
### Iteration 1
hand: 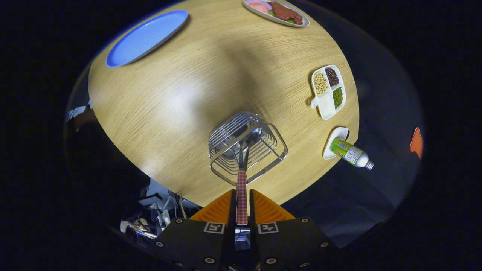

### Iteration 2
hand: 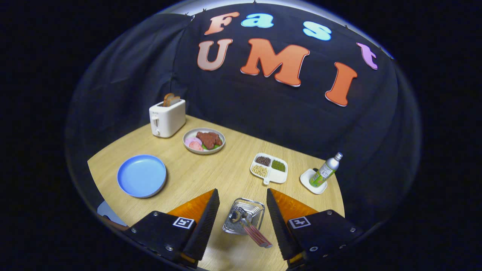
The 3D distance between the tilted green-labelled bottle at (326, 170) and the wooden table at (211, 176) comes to 16 inches.
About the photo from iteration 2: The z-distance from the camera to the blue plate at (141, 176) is 12 inches.
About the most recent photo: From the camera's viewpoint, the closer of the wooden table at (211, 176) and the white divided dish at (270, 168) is the wooden table.
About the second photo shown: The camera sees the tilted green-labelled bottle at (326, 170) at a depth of 14 inches.
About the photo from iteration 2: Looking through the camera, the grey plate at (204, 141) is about 22 inches away.
